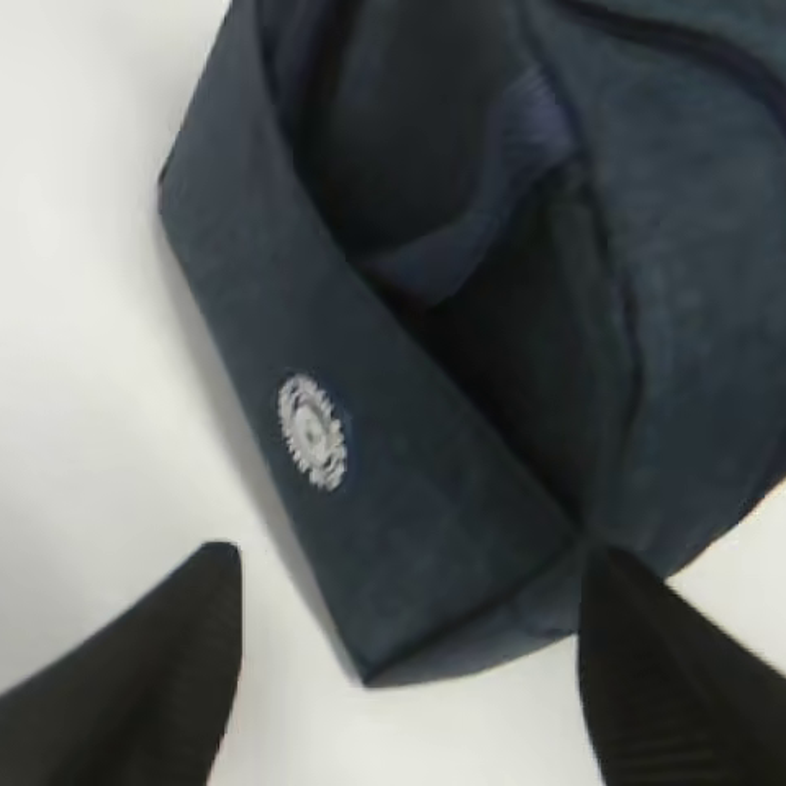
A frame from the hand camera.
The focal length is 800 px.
[request] What translation, sideways and vertical only, points the jaws at the bag at (531, 295)? Round it. Answer in a sentence.
[reply] Shift 2 cm right and 3 cm up.
[request] Suppose you drive the end effector forward by 10 cm. Would you still come up short of the bag at (531, 295)? (yes/no)
[reply] no
